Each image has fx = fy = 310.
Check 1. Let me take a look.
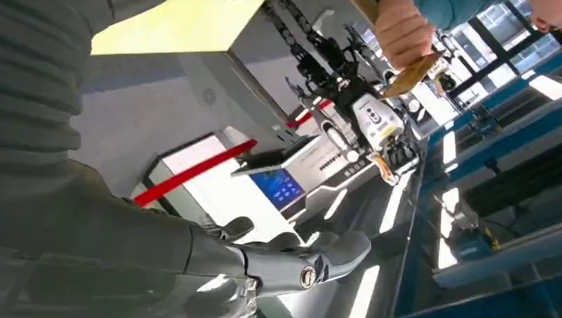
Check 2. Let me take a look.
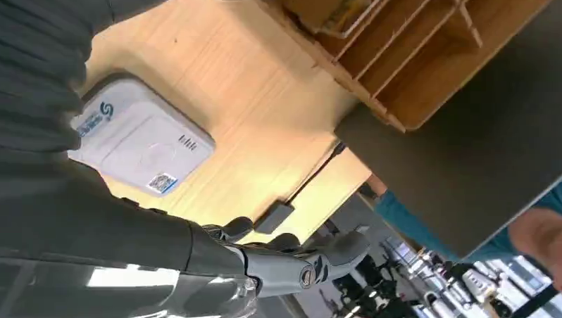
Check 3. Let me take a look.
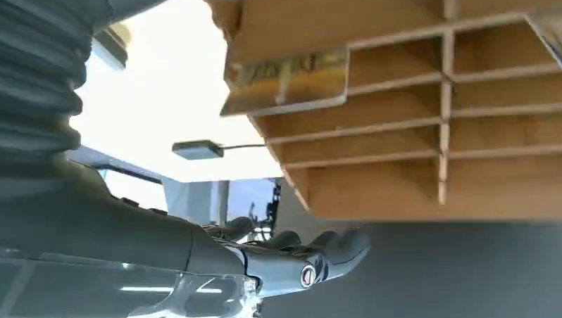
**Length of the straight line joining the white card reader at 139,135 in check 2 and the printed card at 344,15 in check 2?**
~0.19 meters

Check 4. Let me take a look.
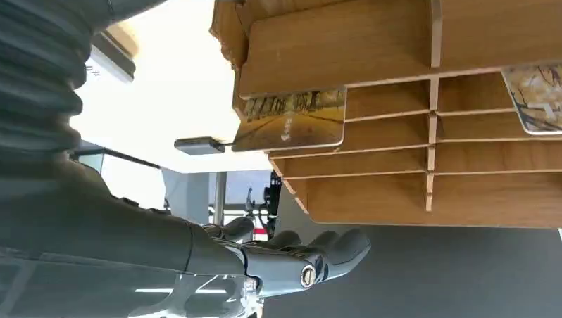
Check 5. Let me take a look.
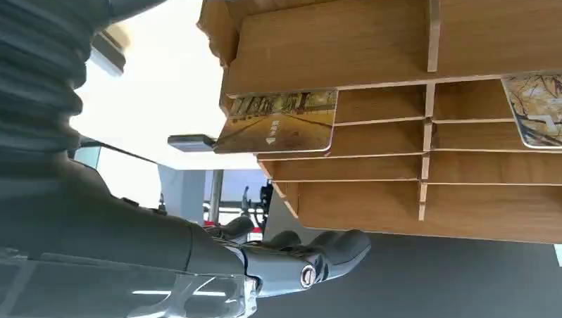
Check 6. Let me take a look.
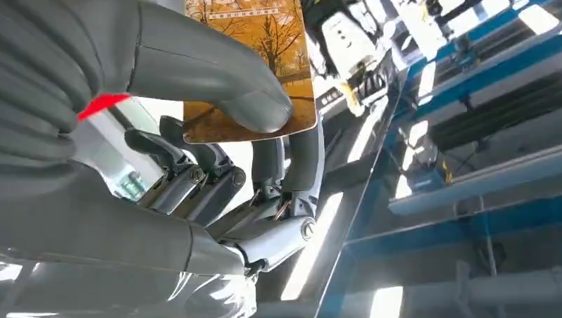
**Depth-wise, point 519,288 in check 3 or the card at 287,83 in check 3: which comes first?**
I'd say the card at 287,83 in check 3.

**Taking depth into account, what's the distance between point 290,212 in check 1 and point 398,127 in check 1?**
approx 6.11 meters

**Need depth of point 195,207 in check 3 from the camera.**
I'd estimate 1.58 meters.

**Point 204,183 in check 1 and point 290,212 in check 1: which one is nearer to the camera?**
Point 204,183 in check 1.

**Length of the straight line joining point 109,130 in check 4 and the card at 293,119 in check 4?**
About 0.43 meters apart.

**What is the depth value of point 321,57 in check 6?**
Looks like 2.14 meters.

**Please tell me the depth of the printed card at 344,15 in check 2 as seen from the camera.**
0.21 meters from the camera.

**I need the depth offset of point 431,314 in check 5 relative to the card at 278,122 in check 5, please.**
Close to 0.11 meters.

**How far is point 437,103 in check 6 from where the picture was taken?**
It's about 3.93 meters away.

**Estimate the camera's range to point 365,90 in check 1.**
About 2.20 meters from the camera.

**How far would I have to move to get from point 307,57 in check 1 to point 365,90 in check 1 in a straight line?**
Approximately 0.50 meters.

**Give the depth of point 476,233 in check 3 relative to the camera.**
Estimated at 0.25 meters.

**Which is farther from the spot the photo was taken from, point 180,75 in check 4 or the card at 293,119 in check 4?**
Point 180,75 in check 4 is more distant.

